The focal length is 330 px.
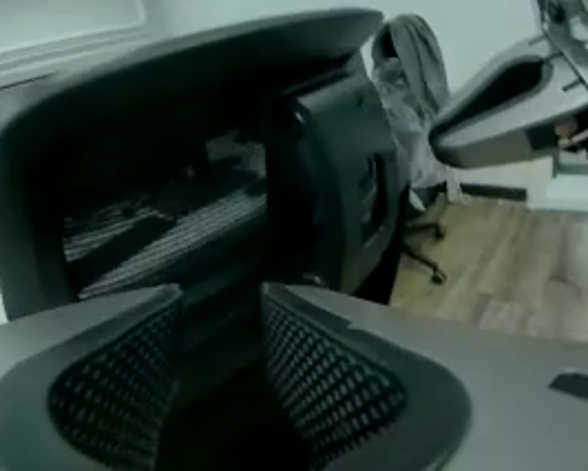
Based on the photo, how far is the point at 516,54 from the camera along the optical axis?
177 millimetres

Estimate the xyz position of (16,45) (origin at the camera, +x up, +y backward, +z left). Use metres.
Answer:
(1.886, -2.429, 3.029)

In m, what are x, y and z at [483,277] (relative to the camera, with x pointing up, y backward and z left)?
(-0.238, -1.624, -0.902)

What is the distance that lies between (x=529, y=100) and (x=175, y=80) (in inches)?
7.11

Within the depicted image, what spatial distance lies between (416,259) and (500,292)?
42.9 cm

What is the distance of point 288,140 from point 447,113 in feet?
0.359

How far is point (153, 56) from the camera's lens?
0.102 m

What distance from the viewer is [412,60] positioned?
1.145 meters

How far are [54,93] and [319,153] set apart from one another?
11.3 centimetres

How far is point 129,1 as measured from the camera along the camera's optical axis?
121.18 inches

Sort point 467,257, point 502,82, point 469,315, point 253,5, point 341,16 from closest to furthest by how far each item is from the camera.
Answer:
point 341,16
point 502,82
point 469,315
point 467,257
point 253,5

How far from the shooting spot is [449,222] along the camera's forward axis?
82.13 inches

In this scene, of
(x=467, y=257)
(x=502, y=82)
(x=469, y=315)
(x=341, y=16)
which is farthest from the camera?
(x=467, y=257)

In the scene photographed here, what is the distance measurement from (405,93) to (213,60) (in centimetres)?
127.4

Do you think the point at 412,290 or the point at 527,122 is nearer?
the point at 527,122

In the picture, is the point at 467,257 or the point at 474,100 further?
the point at 467,257

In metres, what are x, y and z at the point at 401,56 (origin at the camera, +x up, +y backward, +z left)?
(0.644, -1.139, -0.435)

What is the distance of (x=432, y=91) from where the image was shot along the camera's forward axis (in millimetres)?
1193

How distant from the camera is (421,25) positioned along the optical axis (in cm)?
109.3

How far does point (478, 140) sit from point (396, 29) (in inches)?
47.08

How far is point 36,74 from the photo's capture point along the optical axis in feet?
9.172

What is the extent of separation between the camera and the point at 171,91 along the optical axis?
123mm

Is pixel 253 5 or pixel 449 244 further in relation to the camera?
pixel 253 5
